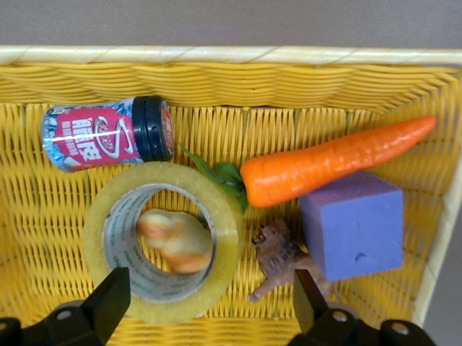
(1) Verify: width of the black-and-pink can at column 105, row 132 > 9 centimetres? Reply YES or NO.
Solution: NO
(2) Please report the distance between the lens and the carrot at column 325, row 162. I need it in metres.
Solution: Around 0.203 metres
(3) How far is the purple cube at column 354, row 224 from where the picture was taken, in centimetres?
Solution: Around 19.7 centimetres
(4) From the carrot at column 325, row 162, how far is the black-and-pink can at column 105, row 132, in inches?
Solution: Around 6.0 inches
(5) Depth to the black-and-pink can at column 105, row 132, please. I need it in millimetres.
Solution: Around 182 millimetres
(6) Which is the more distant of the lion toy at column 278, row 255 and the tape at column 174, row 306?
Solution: The lion toy
